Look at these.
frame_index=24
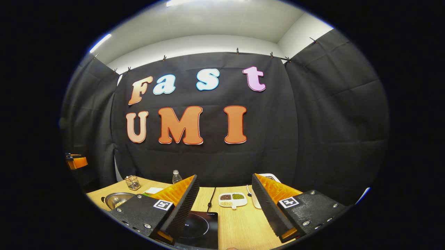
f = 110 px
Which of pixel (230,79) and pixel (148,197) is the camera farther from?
Pixel (230,79)

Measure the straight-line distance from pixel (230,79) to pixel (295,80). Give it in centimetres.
62.0 cm

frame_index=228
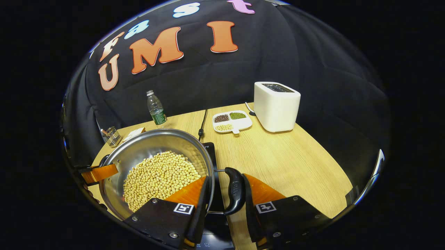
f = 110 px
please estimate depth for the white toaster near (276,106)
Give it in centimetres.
28.6 cm

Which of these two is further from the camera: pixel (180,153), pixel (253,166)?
Pixel (253,166)

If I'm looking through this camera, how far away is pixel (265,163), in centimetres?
26.1 cm

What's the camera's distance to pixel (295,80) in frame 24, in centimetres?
77.1 cm

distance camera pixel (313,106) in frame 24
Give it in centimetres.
63.6 cm

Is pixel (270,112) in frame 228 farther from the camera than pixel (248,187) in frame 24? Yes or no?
No

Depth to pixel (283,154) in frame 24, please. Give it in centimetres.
75.2 cm

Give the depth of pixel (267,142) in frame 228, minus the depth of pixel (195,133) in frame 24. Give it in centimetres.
-43.4 cm

